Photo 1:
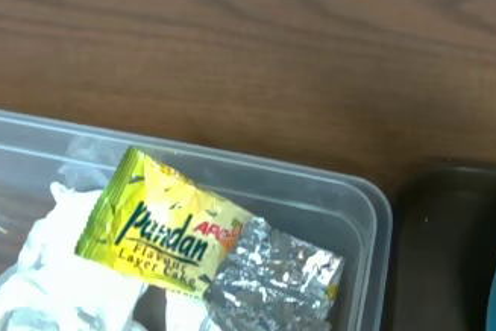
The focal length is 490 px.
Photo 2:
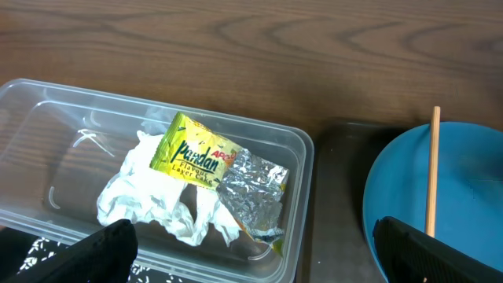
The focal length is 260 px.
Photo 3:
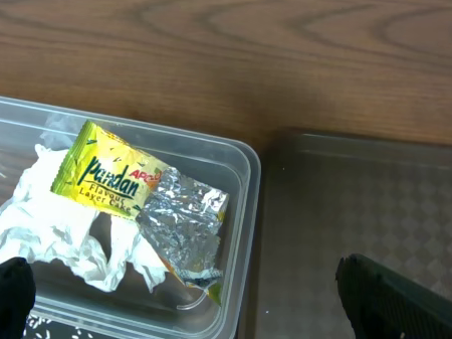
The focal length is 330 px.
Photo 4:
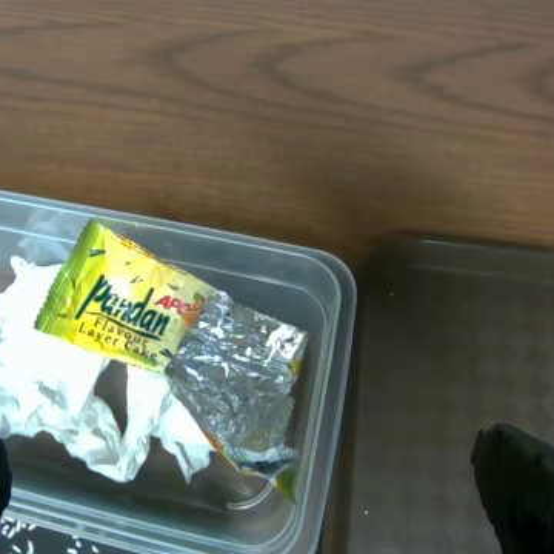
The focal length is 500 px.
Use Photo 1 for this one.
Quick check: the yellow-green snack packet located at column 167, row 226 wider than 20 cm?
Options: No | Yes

No

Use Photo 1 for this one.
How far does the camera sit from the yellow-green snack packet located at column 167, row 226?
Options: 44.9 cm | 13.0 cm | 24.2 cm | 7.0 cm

24.2 cm

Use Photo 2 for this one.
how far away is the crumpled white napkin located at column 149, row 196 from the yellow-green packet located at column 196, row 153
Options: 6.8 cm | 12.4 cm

6.8 cm

